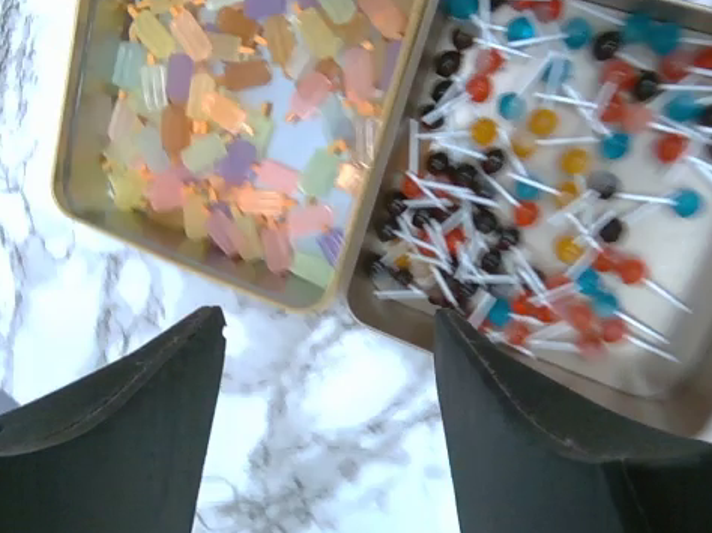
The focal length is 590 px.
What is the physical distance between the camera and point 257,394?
0.397 m

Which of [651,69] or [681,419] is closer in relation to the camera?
[651,69]

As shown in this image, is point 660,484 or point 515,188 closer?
point 660,484

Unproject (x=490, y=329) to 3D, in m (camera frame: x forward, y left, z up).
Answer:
(0.331, -0.075, -0.035)

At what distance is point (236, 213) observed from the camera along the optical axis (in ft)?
1.170

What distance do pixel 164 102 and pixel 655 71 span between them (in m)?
0.269

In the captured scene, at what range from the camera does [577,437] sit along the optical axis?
7.1 cm

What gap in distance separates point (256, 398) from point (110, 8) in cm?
25.6

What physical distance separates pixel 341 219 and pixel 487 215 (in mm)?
84

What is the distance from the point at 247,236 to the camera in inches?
14.05

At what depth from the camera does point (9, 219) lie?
424 mm

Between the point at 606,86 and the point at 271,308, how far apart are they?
0.230 meters

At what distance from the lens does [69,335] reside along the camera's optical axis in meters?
0.432

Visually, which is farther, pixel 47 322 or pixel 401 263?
pixel 47 322

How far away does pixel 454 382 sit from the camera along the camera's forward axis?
119 mm

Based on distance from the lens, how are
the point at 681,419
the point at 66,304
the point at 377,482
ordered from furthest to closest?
the point at 66,304 > the point at 377,482 > the point at 681,419

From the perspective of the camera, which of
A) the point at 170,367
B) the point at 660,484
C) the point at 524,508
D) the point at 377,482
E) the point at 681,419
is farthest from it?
the point at 377,482

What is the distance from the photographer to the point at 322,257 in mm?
357

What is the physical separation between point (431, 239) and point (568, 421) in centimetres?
25.1

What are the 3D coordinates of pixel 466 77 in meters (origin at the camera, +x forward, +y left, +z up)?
(0.305, -0.058, 0.099)

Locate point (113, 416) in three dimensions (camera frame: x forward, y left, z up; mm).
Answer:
(83, 34, -21)

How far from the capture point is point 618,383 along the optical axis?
0.328m

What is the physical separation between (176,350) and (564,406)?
0.070 metres
